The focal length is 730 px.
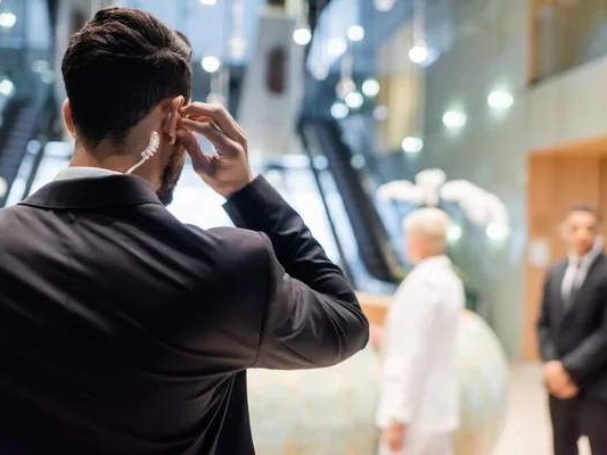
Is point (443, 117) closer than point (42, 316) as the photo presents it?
No

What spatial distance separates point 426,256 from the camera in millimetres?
3335

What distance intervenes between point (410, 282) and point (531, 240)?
6.52m

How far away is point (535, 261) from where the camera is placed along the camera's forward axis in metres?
9.22

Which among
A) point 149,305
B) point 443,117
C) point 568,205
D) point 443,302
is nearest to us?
point 149,305

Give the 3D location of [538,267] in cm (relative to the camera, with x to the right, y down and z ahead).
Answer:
(298, 51, 922)

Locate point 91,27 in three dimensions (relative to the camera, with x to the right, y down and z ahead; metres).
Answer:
(-0.27, -0.26, 0.94)

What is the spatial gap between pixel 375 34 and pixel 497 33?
559cm

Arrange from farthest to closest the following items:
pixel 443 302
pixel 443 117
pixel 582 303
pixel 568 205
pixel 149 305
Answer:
pixel 443 117
pixel 568 205
pixel 582 303
pixel 443 302
pixel 149 305

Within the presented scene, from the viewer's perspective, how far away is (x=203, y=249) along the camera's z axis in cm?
88

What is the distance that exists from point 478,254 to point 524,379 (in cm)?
273

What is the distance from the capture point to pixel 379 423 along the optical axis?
3.13m

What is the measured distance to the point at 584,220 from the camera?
383 cm

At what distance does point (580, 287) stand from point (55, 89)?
910cm

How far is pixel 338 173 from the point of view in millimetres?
13339

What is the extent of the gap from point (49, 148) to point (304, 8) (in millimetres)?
7474

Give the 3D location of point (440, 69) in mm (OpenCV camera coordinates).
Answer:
(2296, -2650, 12192)

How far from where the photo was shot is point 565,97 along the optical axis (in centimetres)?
840

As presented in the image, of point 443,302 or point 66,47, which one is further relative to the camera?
point 443,302

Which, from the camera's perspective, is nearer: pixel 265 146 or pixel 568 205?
pixel 568 205

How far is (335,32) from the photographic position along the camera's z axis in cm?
1610

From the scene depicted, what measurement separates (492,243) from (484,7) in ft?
11.5

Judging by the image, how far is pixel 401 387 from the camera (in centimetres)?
309
